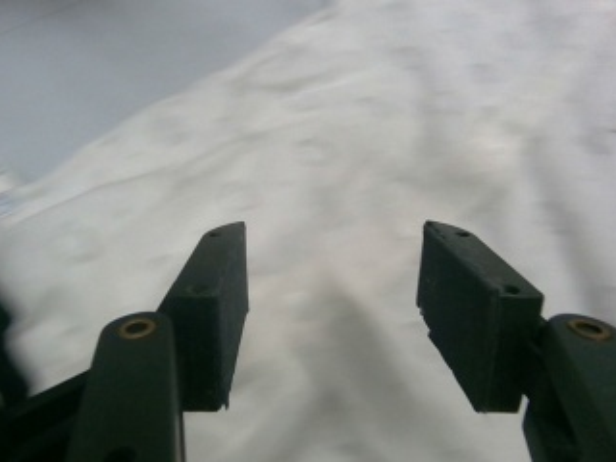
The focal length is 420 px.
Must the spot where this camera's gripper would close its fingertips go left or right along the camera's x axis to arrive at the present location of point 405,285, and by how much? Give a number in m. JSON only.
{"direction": "right", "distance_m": 0.031}

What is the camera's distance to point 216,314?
7.1cm

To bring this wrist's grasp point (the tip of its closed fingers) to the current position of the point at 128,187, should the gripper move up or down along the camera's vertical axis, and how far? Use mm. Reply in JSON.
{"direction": "up", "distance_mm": 28}

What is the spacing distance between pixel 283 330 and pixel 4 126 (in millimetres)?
177

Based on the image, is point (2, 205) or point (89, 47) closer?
point (2, 205)

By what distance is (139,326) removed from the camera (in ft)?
0.224

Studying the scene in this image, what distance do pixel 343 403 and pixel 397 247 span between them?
0.207ft

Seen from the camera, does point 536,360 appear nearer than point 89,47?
Yes

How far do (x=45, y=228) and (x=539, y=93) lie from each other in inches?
9.48

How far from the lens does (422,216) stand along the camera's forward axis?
17.4cm

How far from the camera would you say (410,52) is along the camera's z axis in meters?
0.230

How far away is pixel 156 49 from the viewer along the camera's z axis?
0.233 meters

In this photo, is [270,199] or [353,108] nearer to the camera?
[270,199]

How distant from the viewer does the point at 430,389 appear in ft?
0.453

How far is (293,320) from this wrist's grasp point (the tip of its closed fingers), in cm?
4.3

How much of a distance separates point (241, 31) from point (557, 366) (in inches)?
9.30

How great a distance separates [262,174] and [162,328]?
4.99 inches

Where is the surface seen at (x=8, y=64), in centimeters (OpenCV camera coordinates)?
(-16.7, -9.3, 22.6)

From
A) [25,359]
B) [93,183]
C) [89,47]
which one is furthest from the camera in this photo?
[89,47]

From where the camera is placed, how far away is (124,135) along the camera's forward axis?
0.652ft

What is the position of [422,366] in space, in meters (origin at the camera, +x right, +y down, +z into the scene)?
(0.039, 0.046, 0.142)

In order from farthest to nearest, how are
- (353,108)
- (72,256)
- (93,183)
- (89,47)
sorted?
(89,47), (353,108), (93,183), (72,256)

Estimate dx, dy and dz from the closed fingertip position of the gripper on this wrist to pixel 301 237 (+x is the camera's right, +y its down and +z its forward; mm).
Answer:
(-8, -6, 56)

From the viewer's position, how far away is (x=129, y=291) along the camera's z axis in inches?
6.12

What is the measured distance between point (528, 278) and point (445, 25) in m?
0.159

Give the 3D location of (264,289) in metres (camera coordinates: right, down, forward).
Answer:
(-0.016, 0.022, 0.155)

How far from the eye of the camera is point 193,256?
0.085m
